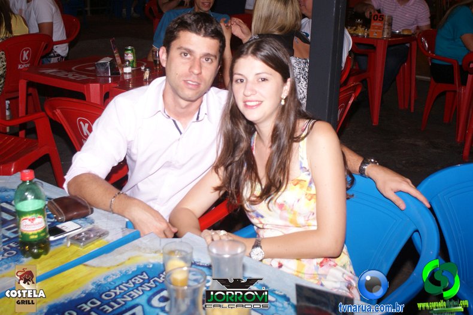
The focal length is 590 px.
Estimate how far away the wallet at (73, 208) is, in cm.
157.9
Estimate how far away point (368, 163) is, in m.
1.542
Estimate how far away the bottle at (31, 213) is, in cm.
132.8
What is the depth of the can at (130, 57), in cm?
345.0
